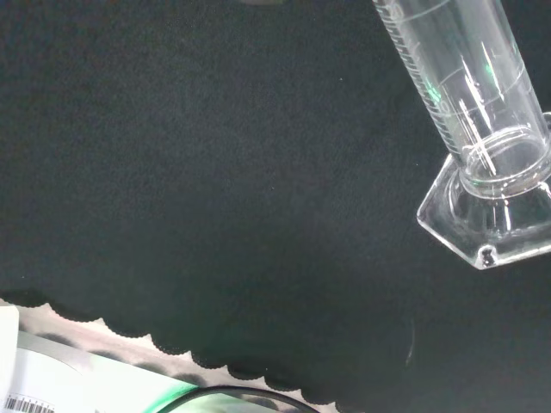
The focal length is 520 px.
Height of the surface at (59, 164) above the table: 0.0 cm
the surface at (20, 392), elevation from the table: 3.8 cm
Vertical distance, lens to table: 28.4 cm
